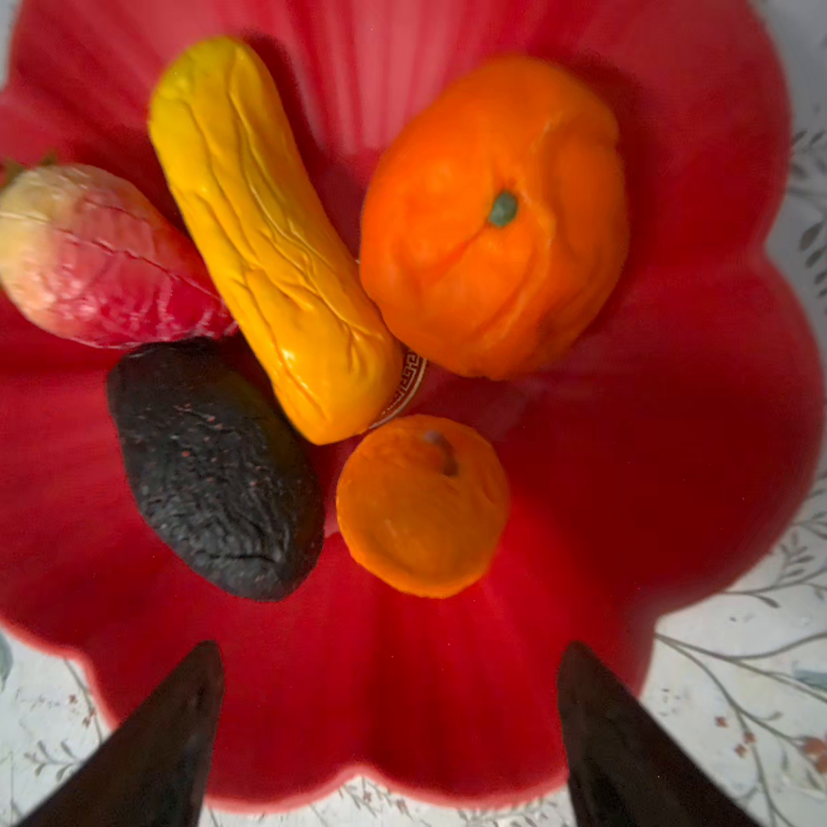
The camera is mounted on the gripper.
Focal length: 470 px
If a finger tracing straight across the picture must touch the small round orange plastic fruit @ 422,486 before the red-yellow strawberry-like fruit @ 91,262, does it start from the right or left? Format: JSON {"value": "right"}
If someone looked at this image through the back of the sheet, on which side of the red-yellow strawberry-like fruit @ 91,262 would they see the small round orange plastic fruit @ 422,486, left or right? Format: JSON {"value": "left"}
